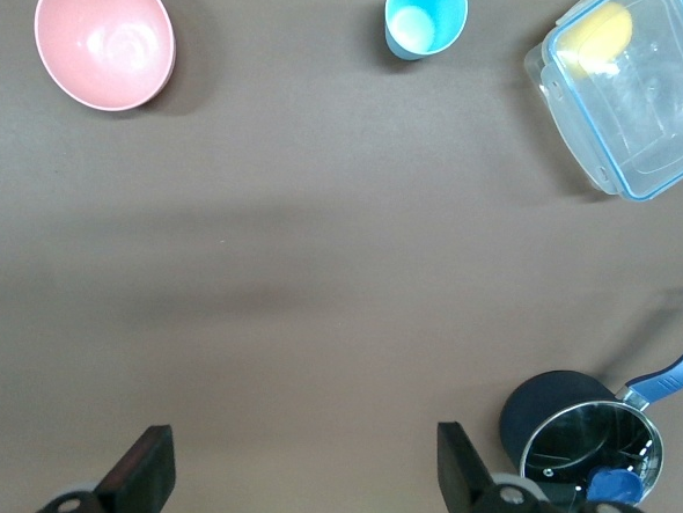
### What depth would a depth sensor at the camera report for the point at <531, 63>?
48.9 centimetres

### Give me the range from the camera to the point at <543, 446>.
57.6 centimetres

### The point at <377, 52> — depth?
49.4 centimetres

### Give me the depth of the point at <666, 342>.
58.2 centimetres

